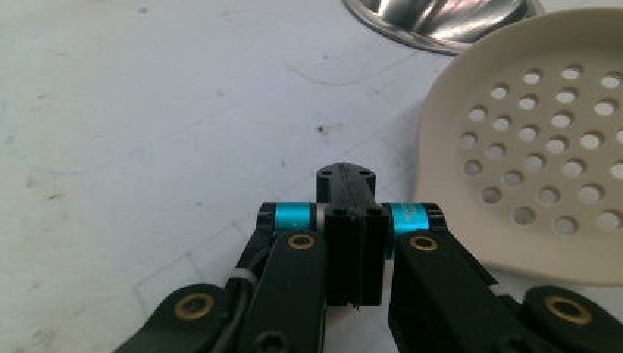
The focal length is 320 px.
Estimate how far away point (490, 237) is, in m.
0.12
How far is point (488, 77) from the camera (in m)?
0.14
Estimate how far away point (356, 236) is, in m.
0.07
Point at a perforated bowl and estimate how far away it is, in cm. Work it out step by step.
Pixel: (520, 131)
Endpoints: (519, 22), (519, 271)
Apparent size = 271 - 22 = 249 px
Real size ~ 9.6 cm
Distance from the camera = focal length * real size / apparent size = 320 * 9.6 / 249 = 12.3 cm
